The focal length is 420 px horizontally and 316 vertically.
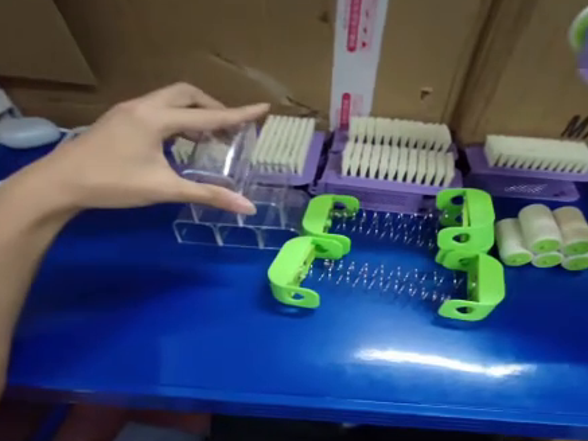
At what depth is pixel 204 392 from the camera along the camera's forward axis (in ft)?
0.910

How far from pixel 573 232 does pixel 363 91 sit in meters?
0.294

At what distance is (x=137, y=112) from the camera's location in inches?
11.21

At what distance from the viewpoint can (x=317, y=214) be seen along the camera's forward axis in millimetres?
395

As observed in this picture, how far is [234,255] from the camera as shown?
0.386 metres

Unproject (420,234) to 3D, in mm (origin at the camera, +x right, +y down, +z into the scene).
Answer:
(119, 17, 388)

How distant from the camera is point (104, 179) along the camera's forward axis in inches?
10.86

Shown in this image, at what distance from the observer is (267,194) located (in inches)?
16.60

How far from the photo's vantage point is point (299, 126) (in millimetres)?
494

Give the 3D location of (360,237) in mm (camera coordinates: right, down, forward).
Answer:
(63, 22, 395)

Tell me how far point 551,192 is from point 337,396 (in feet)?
1.266

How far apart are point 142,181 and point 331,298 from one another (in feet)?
0.563

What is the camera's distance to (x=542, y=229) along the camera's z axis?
0.357 metres

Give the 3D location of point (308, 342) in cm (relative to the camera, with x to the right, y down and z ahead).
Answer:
(1.0, 12.2, 30.1)

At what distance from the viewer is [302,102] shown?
0.522m
